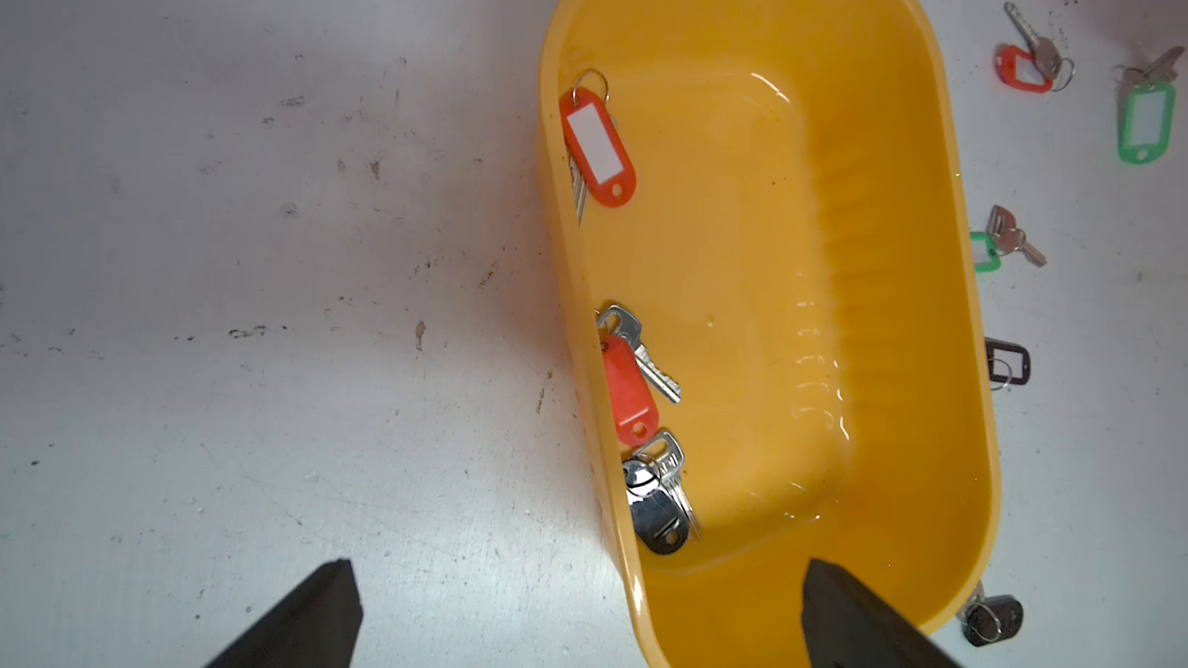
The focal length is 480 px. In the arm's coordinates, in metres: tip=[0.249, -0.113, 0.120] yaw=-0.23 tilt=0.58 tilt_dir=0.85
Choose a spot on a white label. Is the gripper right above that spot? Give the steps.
White label: at (596, 146)
Going straight down, the gripper lands at: (498, 461)
Error right in the image ≈ 0.040 m
Error up in the image ≈ 0.126 m
Image right, in the arm's axes = (cos(yaw), sin(yaw)) = (cos(-0.23), sin(-0.23)) = (0.974, -0.228)
Image up, in the arm's axes = (-sin(yaw), cos(yaw)) = (0.228, 0.974)
Move = error right * image right + error up * image up = 0.040 * (0.974, -0.228) + 0.126 * (0.228, 0.974) = (0.068, 0.114) m
Goal = tip + move = (0.249, -0.113) + (0.068, 0.114) = (0.317, 0.001) m
Distance to move = sqrt(0.068^2 + 0.114^2) = 0.133 m
Lined up (within 0.02 m)? 0.133 >= 0.02, so no
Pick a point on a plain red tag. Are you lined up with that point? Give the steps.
Plain red tag: at (628, 387)
Going straight down, the gripper lands at: (498, 461)
Error right in the image ≈ 0.055 m
Error up in the image ≈ 0.028 m
Image right, in the arm's axes = (cos(yaw), sin(yaw)) = (cos(-0.23), sin(-0.23)) = (0.974, -0.228)
Image up, in the arm's axes = (-sin(yaw), cos(yaw)) = (0.228, 0.974)
Move = error right * image right + error up * image up = 0.055 * (0.974, -0.228) + 0.028 * (0.228, 0.974) = (0.060, 0.015) m
Goal = tip + move = (0.249, -0.113) + (0.060, 0.015) = (0.309, -0.098) m
Distance to move = sqrt(0.060^2 + 0.015^2) = 0.062 m
Lined up (within 0.02 m)? 0.062 >= 0.02, so no
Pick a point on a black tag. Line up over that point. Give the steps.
Black tag: at (657, 515)
Going straight down, the gripper lands at: (498, 461)
Error right in the image ≈ 0.071 m
Error up in the image ≈ -0.027 m
Image right, in the arm's axes = (cos(yaw), sin(yaw)) = (cos(-0.23), sin(-0.23)) = (0.974, -0.228)
Image up, in the arm's axes = (-sin(yaw), cos(yaw)) = (0.228, 0.974)
Move = error right * image right + error up * image up = 0.071 * (0.974, -0.228) + (-0.027) * (0.228, 0.974) = (0.063, -0.042) m
Goal = tip + move = (0.249, -0.113) + (0.063, -0.042) = (0.312, -0.155) m
Distance to move = sqrt(0.063^2 + (-0.042)^2) = 0.076 m
Lined up before the move (within 0.02 m)? 0.076 >= 0.02, so no
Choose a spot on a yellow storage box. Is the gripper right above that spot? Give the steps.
Yellow storage box: at (742, 273)
Going straight down, the gripper lands at: (498, 461)
Error right in the image ≈ 0.116 m
Error up in the image ≈ 0.078 m
Image right, in the arm's axes = (cos(yaw), sin(yaw)) = (cos(-0.23), sin(-0.23)) = (0.974, -0.228)
Image up, in the arm's axes = (-sin(yaw), cos(yaw)) = (0.228, 0.974)
Move = error right * image right + error up * image up = 0.116 * (0.974, -0.228) + 0.078 * (0.228, 0.974) = (0.131, 0.050) m
Goal = tip + move = (0.249, -0.113) + (0.131, 0.050) = (0.380, -0.063) m
Distance to move = sqrt(0.131^2 + 0.050^2) = 0.140 m
Lined up (within 0.02 m)? 0.140 >= 0.02, so no
